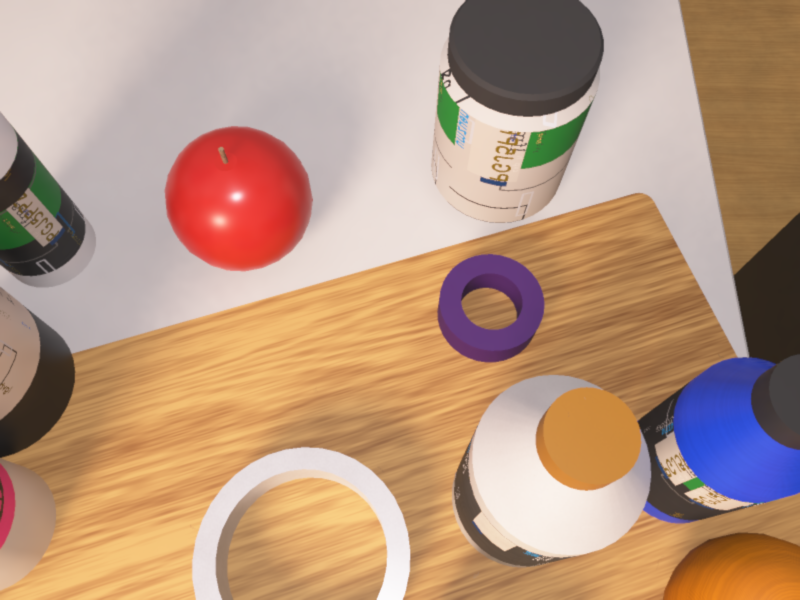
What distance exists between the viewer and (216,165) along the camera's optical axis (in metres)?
0.34

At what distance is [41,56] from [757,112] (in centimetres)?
115.8

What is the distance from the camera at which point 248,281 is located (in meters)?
0.39

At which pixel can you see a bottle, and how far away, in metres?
(551, 473), 0.221 metres

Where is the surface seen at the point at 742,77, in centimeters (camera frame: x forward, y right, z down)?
(124.7, 60.9, -39.6)

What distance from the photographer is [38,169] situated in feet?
1.10

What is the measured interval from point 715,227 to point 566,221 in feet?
0.28

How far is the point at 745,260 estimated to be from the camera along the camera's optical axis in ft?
3.62

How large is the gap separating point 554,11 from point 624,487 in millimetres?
216

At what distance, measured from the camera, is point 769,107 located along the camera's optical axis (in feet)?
4.01

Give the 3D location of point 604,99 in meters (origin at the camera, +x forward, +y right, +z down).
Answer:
(0.441, 0.129, -0.126)

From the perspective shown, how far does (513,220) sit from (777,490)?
0.646 feet

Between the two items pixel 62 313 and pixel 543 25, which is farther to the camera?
pixel 62 313

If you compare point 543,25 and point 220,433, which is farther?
point 220,433

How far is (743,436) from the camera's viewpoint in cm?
24.8

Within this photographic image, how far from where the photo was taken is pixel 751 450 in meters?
0.25

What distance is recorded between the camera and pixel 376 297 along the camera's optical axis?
38.6 centimetres

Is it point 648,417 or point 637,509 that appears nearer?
point 637,509
